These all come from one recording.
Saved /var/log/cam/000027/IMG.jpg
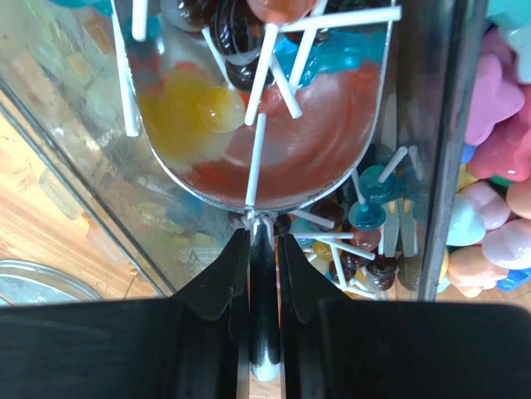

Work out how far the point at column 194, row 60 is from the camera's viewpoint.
Estimated at 106 mm.
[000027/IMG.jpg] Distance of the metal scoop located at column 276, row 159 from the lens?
Around 118 mm.
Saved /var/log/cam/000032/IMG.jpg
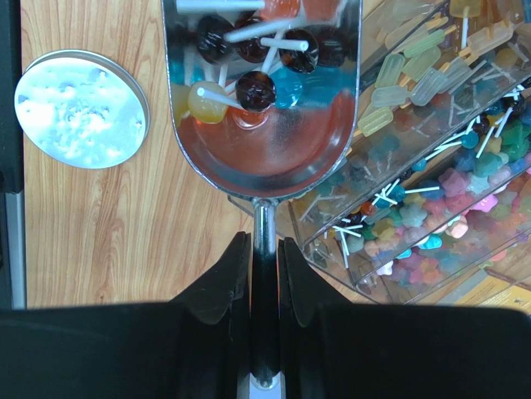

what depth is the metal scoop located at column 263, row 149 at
Around 126 mm.
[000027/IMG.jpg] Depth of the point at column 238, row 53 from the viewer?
About 91 mm.
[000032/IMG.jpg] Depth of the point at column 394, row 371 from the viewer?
I'd estimate 30 mm.
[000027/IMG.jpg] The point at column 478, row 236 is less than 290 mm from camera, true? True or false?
True.
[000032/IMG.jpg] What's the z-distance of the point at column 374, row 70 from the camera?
264 mm from the camera.
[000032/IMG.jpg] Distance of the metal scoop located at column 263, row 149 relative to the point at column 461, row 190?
They're about 272 mm apart.
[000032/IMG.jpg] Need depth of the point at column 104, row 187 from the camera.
303 mm from the camera.
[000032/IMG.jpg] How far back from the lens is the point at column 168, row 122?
Looks like 274 mm.
